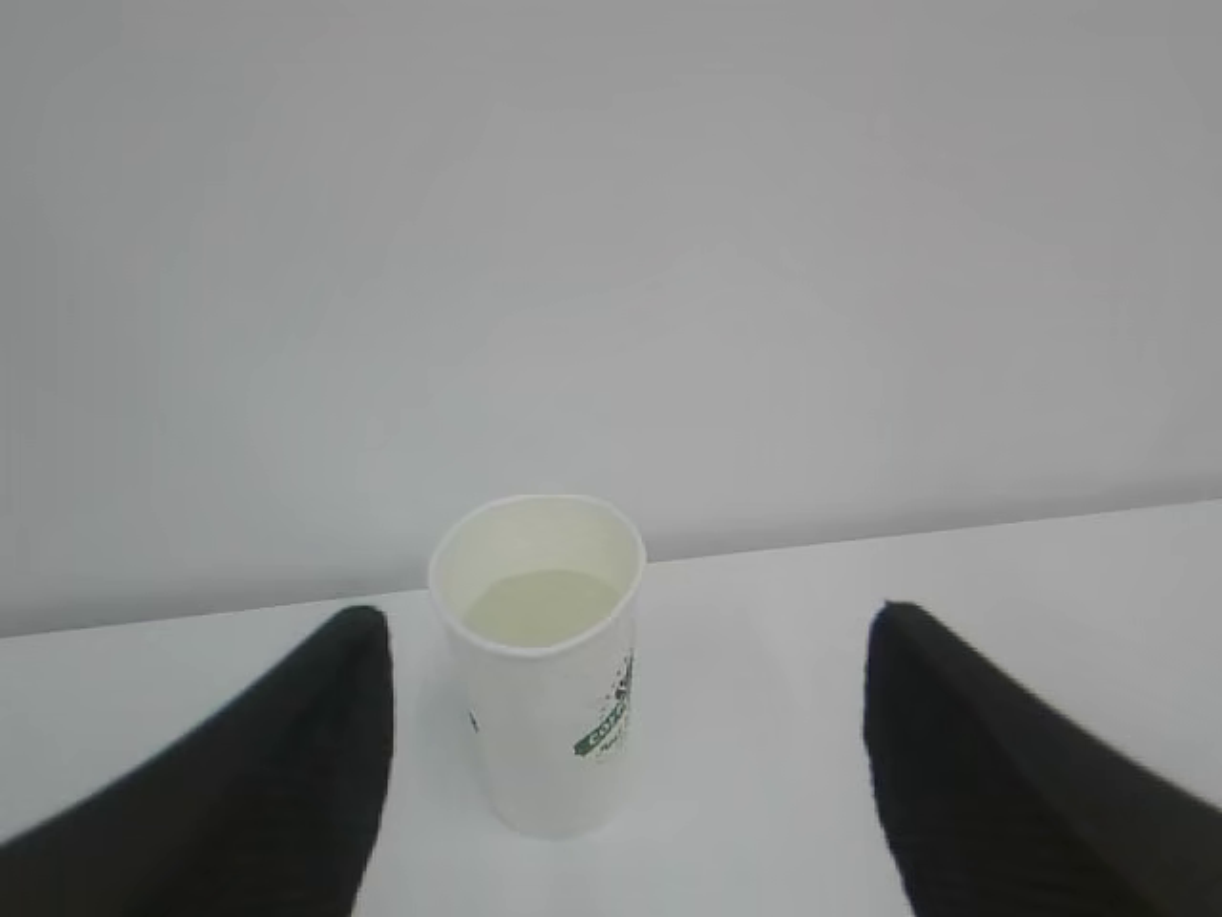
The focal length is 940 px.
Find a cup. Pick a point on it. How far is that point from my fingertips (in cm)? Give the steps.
Where the fingertips would meet: pixel (628, 674), depth ≈ 12.0 cm
Cup: pixel (537, 658), depth ≈ 30.5 cm
Forward = object depth - fingertip depth = 30.5 - 12.0 = 18.5 cm
Right of the fingertips ≈ -2.6 cm
Down from the fingertips ≈ 4.3 cm
Straight-line distance = sqrt(forward^2 + right^2 + down^2) = sqrt(18.5^2 + (-2.6)^2 + 4.3^2) = 19.2 cm
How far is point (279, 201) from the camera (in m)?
0.406
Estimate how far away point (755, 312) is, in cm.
46.6
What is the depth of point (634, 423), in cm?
49.7
